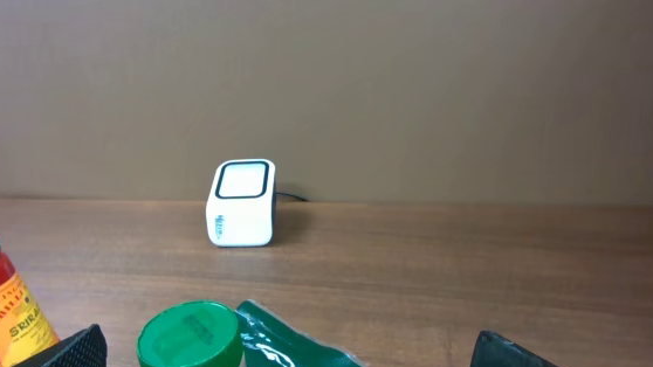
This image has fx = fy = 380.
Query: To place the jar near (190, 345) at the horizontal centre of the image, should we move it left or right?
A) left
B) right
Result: B)
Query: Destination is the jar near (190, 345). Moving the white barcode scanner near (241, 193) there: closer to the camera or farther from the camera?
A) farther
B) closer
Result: B)
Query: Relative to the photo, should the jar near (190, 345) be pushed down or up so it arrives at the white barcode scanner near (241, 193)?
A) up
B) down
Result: A)
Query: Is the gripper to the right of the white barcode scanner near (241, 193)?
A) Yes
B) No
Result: A)
